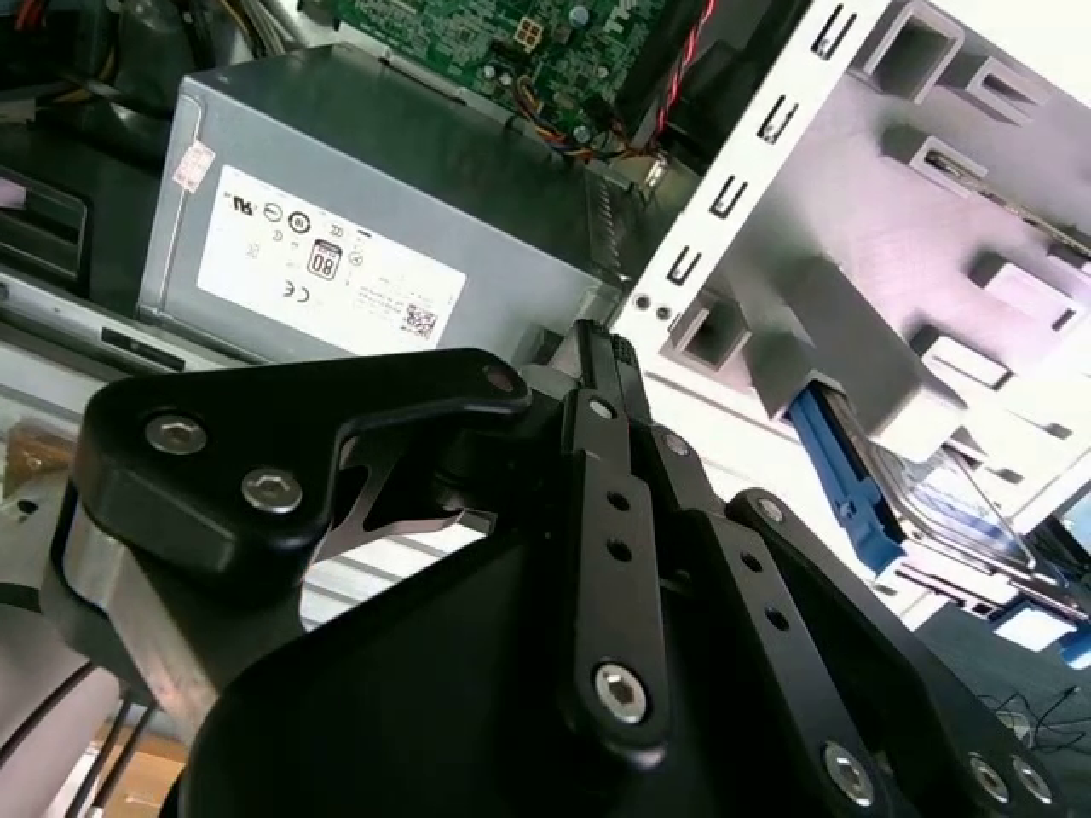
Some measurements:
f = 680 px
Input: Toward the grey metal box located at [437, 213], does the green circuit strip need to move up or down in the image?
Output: down
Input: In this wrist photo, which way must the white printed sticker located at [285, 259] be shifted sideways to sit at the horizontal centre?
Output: right
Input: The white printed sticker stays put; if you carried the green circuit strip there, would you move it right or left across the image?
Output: left
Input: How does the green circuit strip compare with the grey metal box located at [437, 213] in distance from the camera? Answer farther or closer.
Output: farther
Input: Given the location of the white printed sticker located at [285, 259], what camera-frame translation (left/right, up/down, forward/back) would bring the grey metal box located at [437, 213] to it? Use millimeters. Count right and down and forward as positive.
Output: -49, 12, 9
